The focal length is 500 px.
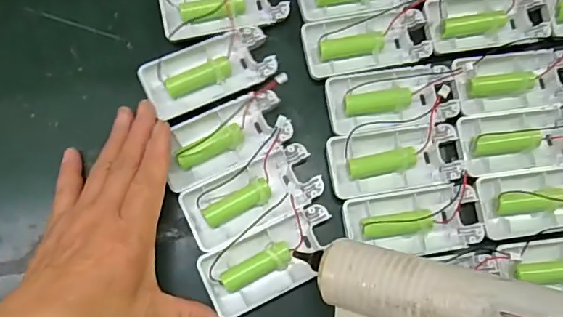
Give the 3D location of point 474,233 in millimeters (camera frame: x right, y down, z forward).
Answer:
(134, 52, 347)

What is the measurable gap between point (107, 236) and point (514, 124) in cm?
29.3

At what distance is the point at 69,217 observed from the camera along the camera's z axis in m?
0.317

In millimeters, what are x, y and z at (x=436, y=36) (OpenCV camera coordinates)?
(117, -92, 377)

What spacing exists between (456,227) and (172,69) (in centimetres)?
23.5

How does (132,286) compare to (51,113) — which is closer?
(132,286)

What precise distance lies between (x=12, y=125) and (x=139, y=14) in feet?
0.411

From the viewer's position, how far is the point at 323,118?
1.221ft

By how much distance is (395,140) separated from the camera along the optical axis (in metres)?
0.361

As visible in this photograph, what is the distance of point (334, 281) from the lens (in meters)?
0.280

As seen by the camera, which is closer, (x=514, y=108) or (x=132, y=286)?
(x=132, y=286)

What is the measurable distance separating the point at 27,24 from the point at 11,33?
0.014 meters

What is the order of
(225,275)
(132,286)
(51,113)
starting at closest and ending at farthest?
(132,286) → (225,275) → (51,113)

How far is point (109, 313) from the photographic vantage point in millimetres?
284

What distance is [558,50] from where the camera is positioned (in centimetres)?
37.5

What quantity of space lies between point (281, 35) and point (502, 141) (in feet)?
0.594

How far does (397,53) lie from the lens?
0.385 m

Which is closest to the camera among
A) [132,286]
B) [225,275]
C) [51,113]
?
[132,286]

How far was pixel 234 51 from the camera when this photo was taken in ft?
1.238

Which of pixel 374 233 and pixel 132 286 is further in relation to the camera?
pixel 374 233

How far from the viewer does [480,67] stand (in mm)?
379

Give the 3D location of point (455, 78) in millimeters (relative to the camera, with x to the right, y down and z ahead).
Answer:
(131, -60, 374)

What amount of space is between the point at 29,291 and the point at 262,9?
25.5 centimetres
